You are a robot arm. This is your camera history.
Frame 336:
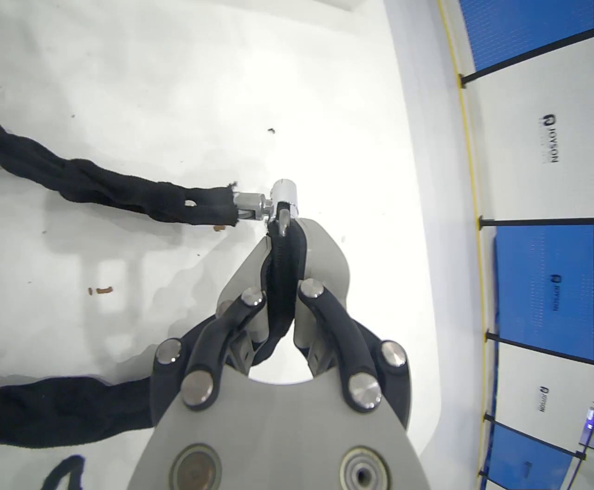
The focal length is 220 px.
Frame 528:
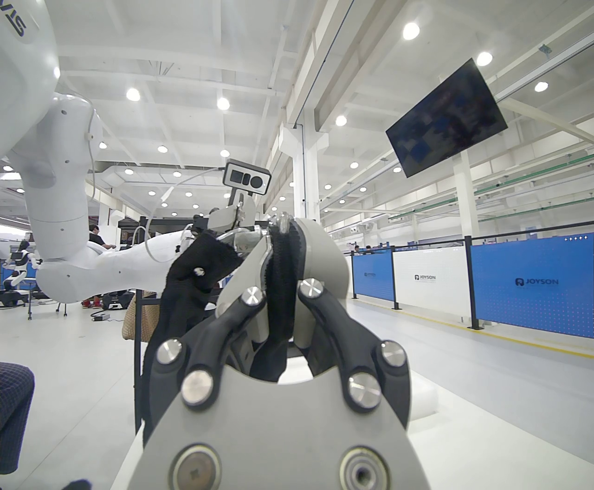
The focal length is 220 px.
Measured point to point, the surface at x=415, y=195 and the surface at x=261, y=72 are 4.078 m apart.
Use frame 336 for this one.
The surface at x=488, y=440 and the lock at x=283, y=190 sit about 5.049 m from each other.
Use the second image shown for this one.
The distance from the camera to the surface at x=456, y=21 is 2.147 m.
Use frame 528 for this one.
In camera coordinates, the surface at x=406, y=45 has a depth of 2.482 m.
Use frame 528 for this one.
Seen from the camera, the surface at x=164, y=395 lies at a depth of 0.062 m.
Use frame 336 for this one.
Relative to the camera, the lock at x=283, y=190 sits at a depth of 0.138 m.
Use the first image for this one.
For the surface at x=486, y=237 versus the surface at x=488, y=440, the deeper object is the surface at x=488, y=440.
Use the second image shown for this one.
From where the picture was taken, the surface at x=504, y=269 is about 2.433 m away.
